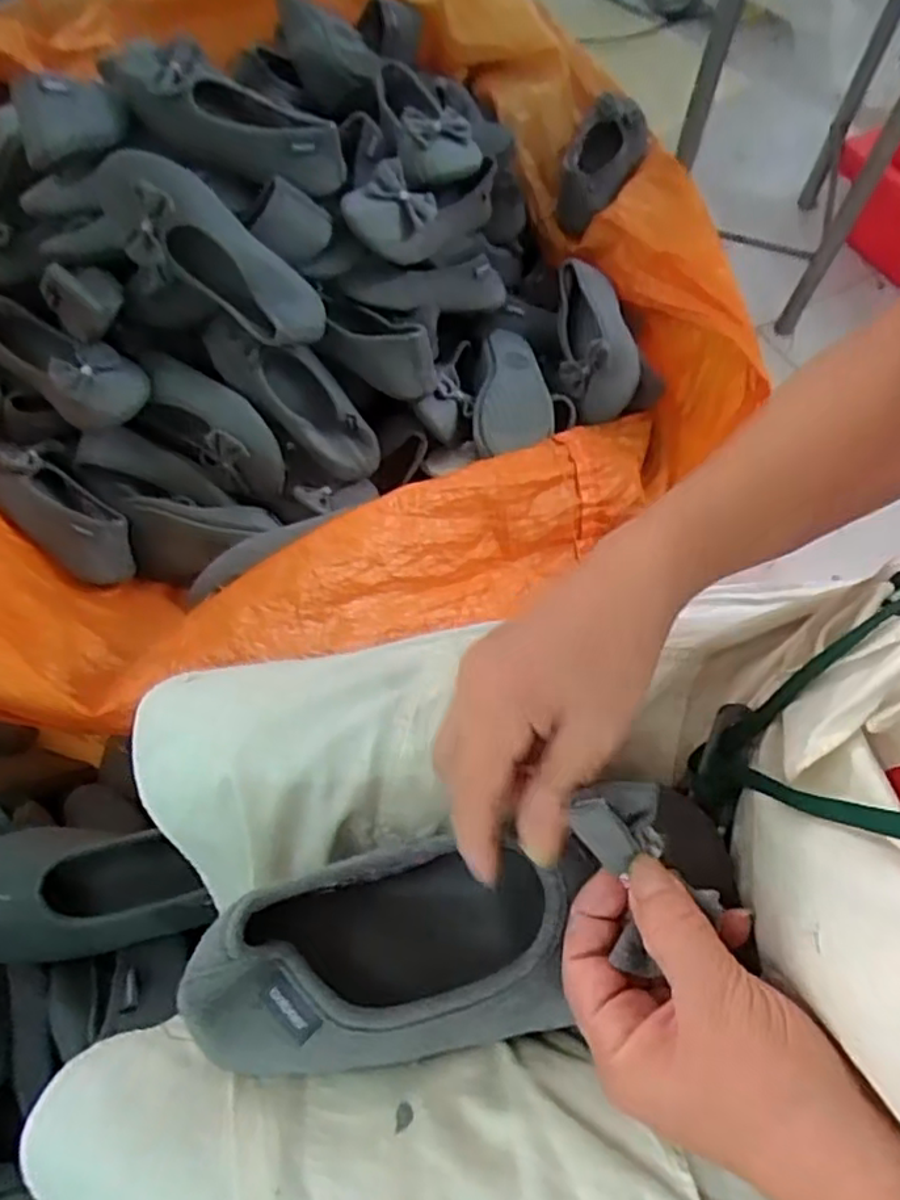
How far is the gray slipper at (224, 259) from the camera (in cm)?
78.0
